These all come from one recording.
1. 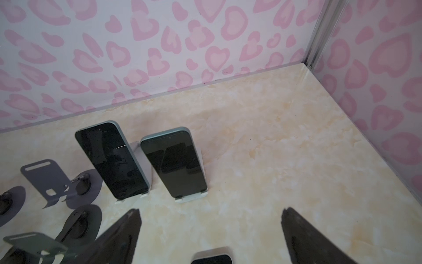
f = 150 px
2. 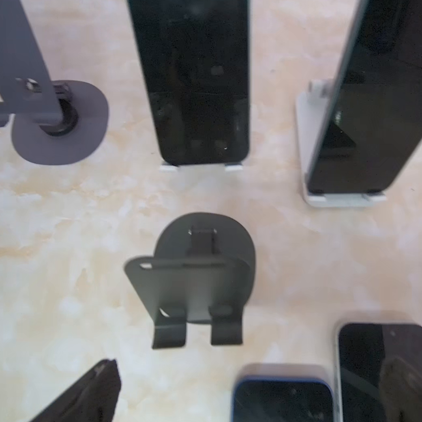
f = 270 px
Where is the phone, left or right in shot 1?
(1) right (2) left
2
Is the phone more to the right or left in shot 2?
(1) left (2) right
2
